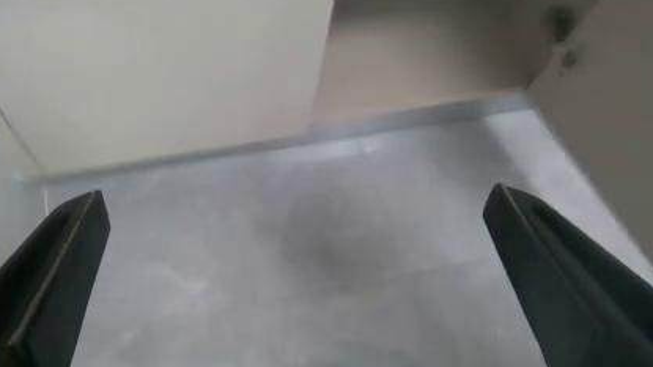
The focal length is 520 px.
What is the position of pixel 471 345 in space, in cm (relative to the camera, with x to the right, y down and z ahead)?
(21.7, 24.6, 79.7)

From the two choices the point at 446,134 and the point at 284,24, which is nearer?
the point at 284,24

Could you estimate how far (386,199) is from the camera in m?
0.900

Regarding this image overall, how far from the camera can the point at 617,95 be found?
745 millimetres

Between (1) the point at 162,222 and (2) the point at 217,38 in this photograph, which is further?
(1) the point at 162,222

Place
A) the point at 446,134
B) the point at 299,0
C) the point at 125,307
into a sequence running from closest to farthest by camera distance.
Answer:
the point at 299,0 < the point at 125,307 < the point at 446,134

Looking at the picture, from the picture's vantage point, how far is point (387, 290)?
0.819 meters

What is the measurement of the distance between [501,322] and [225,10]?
610 mm

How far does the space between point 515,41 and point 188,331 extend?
2.286 ft

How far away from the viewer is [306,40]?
0.631 meters

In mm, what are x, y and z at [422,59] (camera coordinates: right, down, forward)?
(150, -198, 874)

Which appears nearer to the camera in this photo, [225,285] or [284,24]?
[284,24]

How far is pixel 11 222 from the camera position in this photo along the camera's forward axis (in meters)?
0.641

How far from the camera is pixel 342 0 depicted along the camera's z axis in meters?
0.902

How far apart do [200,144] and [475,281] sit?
19.03 inches

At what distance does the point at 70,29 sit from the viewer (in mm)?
510

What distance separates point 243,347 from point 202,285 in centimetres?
11.6

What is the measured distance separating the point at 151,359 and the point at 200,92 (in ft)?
1.271

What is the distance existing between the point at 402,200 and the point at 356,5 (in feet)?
1.099

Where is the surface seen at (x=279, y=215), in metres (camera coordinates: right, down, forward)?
(-0.080, 0.052, 0.858)

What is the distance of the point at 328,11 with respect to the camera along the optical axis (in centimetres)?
59.6

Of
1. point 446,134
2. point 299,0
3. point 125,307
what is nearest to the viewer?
point 299,0

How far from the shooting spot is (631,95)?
72.7cm
